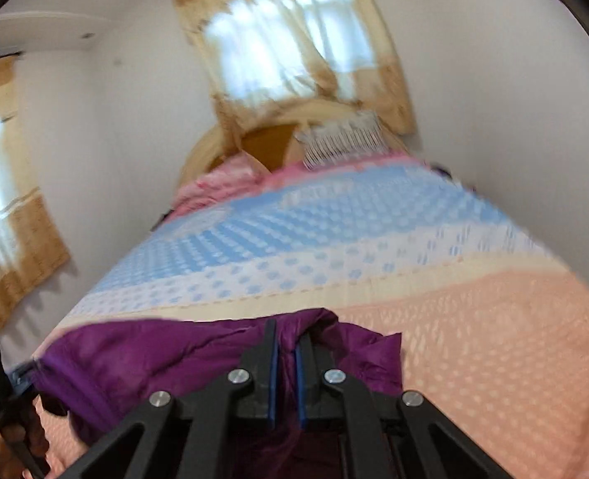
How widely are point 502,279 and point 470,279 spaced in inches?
2.47

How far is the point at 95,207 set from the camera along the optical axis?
1.589 m

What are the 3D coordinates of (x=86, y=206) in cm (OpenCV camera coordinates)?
(-159.4, -30.9, 149.7)

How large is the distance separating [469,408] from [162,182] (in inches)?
87.79

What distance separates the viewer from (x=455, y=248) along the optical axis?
43.5 centimetres

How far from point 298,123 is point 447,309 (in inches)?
60.84

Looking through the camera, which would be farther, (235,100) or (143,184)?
(143,184)

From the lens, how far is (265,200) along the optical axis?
108.6cm

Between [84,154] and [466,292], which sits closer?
[466,292]

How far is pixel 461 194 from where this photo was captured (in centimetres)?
66.2

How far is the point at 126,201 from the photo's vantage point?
195.8 centimetres

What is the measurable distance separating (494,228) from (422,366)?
0.404m

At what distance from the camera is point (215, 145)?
5.597 feet

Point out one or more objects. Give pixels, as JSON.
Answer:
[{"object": "jacket", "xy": [145, 353]}]

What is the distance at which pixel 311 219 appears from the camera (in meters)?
0.751

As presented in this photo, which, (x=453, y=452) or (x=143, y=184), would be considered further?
(x=143, y=184)

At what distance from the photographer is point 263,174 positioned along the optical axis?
5.438 ft

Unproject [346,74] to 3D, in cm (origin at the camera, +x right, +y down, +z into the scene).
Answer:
(35.7, -110.9, 144.2)
